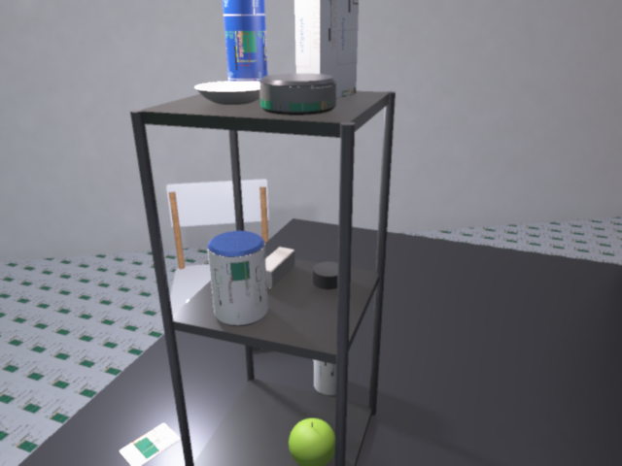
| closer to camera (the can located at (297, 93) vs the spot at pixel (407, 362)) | can located at (297, 93) |
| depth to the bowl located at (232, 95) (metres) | 0.56 |
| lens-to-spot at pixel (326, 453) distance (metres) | 0.75 |
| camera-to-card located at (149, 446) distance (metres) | 0.84 |
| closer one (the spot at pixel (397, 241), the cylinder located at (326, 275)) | cylinder located at (326, 275) |
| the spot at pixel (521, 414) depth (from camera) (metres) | 0.90 |
